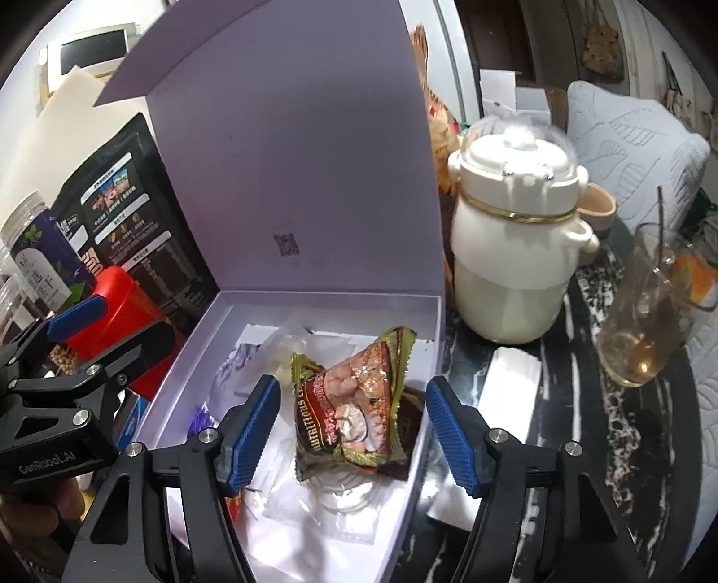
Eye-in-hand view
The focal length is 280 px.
Input: Let me know the depth of point column 567, row 204.
1. 5.3 cm 2. 11.0 cm
Output: 2. 11.0 cm
Input: Point column 317, row 421 is how far from the camera?
1. 9.5 cm 2. 13.7 cm
Output: 2. 13.7 cm
Input: Tell me the distance from the viewpoint to point column 529, row 281.
1. 14.2 cm 2. 21.9 cm 3. 52.2 cm 4. 33.8 cm
Output: 1. 14.2 cm
Input: How far from the camera would you say point column 175, row 132 is?
1. 23.2 cm 2. 15.7 cm 3. 34.2 cm
Output: 2. 15.7 cm
Input: i need the depth for point column 534, row 505
1. 11.7 cm 2. 3.5 cm 3. 6.4 cm
Output: 1. 11.7 cm
Input: Need the closer of point column 523, row 307 and point column 293, row 348 to the camera.
1. point column 523, row 307 2. point column 293, row 348
Output: 1. point column 523, row 307
